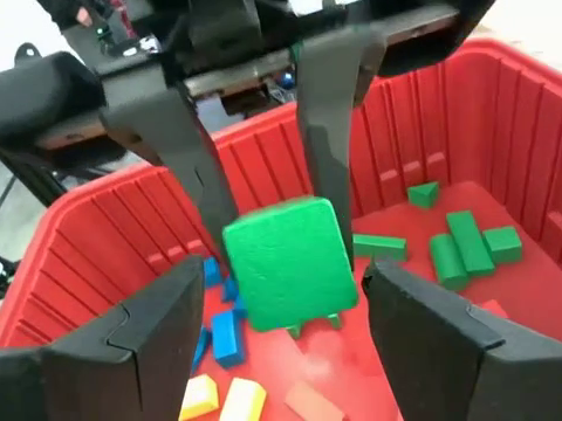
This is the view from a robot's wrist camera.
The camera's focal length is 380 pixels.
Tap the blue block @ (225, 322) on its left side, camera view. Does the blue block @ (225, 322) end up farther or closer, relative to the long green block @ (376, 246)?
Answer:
closer
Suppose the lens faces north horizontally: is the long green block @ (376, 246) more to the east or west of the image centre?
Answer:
east
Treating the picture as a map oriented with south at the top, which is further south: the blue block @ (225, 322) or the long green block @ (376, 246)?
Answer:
the long green block
